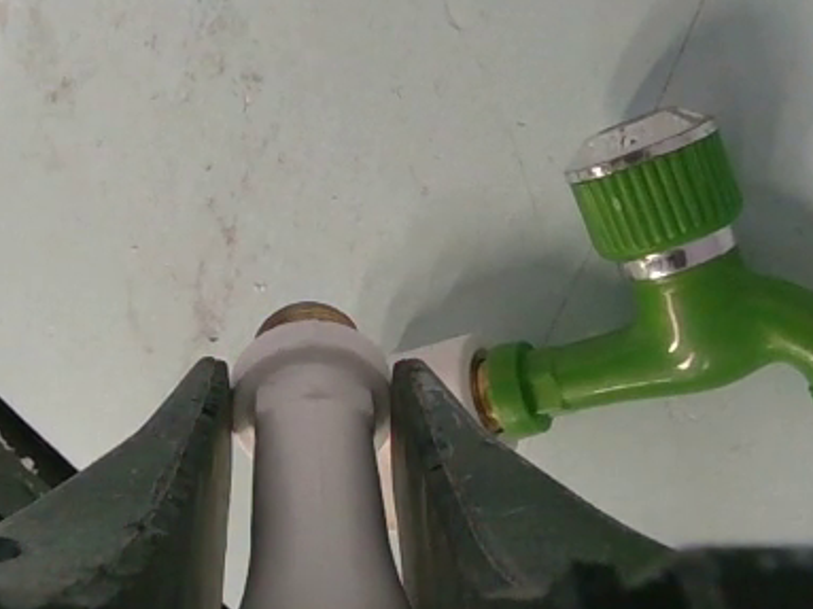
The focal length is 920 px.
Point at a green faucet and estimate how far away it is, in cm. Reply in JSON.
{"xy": [731, 321], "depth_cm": 22.1}
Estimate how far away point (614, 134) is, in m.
0.22
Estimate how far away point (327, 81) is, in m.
0.30
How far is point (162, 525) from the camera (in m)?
0.08
